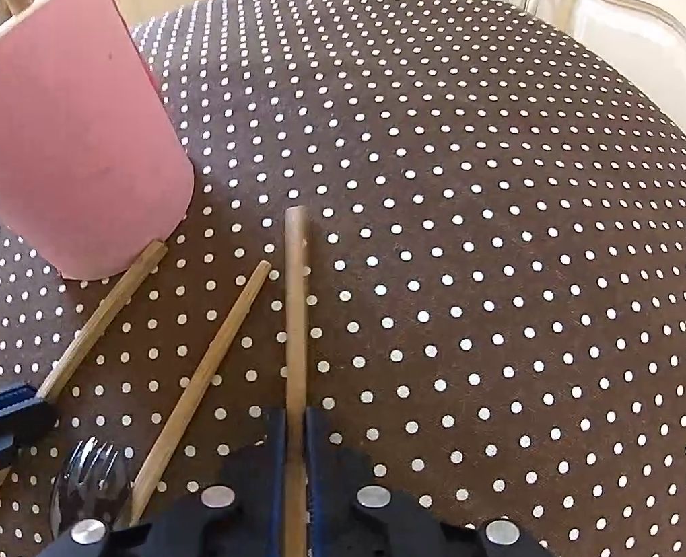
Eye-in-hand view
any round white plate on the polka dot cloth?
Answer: No, no plate in view.
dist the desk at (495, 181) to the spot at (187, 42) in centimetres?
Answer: Roughly 20.8cm.
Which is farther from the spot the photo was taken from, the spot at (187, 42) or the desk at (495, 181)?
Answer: The spot at (187, 42).
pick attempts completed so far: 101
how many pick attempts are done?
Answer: 101 pick attempts have been completed so far.
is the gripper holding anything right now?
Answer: Yes, it has a thin wooden stick between its fingers.
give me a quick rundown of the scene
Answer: A gripper is holding a wooden stick over a dark brown surface with white polka dots. More wooden sticks and a fork lie to the left, with a pink container at the upper left. Part of a pale, cream-coloured piece of furniture shows at the upper right.
